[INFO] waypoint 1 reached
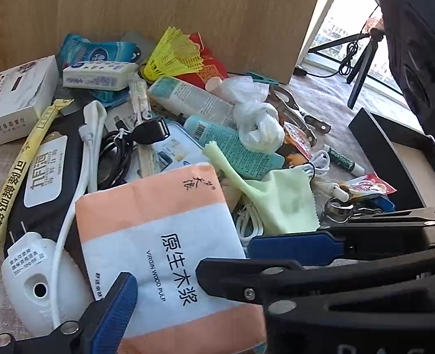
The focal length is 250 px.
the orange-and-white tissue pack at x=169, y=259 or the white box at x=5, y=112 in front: The orange-and-white tissue pack
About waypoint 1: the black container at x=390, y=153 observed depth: 316 mm
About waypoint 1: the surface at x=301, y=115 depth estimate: 331 mm
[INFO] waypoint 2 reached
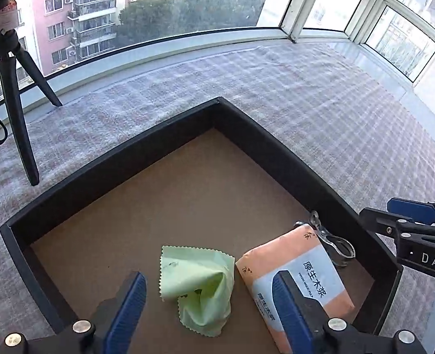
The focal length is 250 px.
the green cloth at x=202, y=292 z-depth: 205 mm
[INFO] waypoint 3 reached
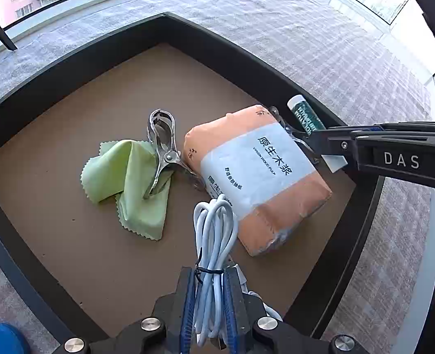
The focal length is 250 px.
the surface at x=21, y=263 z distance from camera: 125 mm
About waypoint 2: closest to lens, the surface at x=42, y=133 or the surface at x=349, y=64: The surface at x=42, y=133
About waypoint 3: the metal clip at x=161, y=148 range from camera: 213 mm
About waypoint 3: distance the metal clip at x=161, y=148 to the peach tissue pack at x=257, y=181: 86 mm
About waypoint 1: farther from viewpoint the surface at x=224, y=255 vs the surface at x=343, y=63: The surface at x=343, y=63
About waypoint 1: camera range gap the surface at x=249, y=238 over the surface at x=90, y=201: 49 mm
